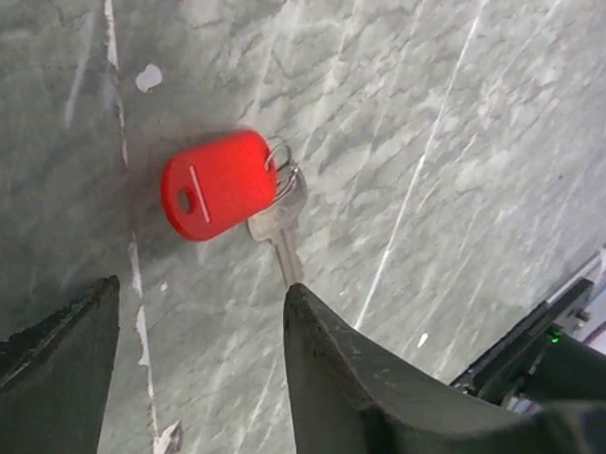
the surface at (549, 110) range from camera - 32.5 cm.
the surface at (541, 77) depth value - 29.7 cm.
the surface at (308, 61) depth estimate - 16.8 cm.
distance from camera to the surface at (485, 121) - 27.2 cm.
true distance the surface at (485, 121) to the surface at (19, 409) - 24.3 cm.
the surface at (79, 88) camera range - 11.7 cm.
the surface at (387, 388) distance to camera - 8.3 cm.
range the surface at (79, 88) to the surface at (549, 110) - 27.5 cm.
